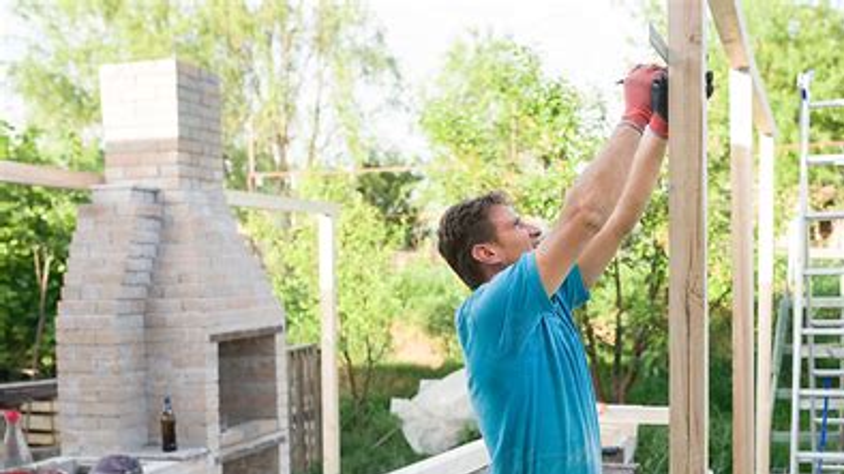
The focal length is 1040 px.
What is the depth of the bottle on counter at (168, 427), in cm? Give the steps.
Endpoints: (167, 395), (169, 452)
Physical size ≈ 31.0 cm
Apparent size = √((169 - 167)² + (452 - 395)²) = 57 px
Distance from the camera = focal length · physical size / apparent size = 1040 · 31.0 / 57 = 565.6 cm
